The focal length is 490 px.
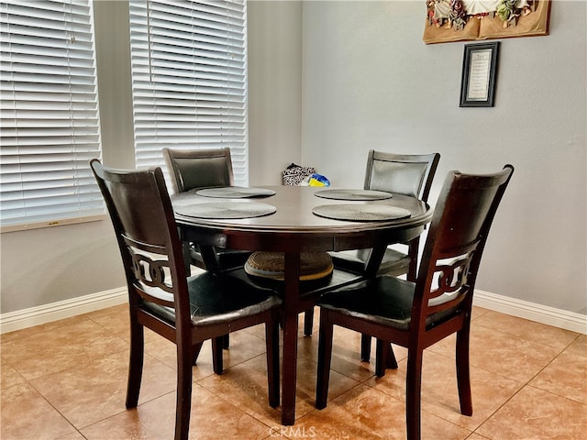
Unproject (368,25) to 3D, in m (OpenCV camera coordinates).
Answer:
(0.53, -1.39, 3.48)

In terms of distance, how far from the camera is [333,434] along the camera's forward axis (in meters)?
1.81

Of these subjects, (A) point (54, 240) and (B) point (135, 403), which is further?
(A) point (54, 240)

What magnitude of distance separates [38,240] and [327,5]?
2640 millimetres

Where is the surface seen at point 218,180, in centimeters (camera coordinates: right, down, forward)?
(-43, -23, 280)

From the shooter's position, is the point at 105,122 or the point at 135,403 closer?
the point at 135,403

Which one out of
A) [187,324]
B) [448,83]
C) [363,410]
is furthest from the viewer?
[448,83]

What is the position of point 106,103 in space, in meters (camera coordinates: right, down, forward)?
(-1.11, -0.69, 2.89)

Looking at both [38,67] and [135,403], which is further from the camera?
[38,67]

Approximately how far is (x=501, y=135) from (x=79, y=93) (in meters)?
2.48

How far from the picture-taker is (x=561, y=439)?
5.88 ft

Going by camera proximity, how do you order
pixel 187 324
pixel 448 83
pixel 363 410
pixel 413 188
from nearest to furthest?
1. pixel 187 324
2. pixel 363 410
3. pixel 413 188
4. pixel 448 83

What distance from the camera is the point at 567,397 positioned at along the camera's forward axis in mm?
2080

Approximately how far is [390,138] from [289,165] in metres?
0.89

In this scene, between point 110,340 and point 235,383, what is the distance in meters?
0.83

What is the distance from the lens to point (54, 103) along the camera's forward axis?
2.69 meters

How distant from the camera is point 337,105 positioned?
12.3ft

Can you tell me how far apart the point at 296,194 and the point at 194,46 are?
1.53 m

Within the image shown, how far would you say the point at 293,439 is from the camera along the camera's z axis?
5.80 ft

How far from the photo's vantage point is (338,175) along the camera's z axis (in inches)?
150

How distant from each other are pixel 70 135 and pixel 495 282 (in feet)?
8.89

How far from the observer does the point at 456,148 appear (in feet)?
10.3

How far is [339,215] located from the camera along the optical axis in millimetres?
1801
